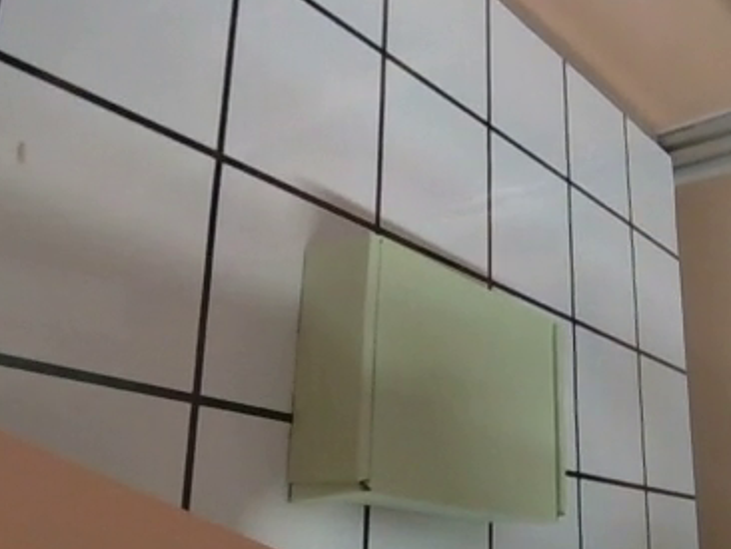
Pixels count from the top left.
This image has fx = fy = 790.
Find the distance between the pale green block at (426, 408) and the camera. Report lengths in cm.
The range from the camera to the pale green block at (426, 408) is 32.6cm.

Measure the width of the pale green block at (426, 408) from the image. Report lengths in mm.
Measured across, the pale green block at (426, 408) comes to 106mm.

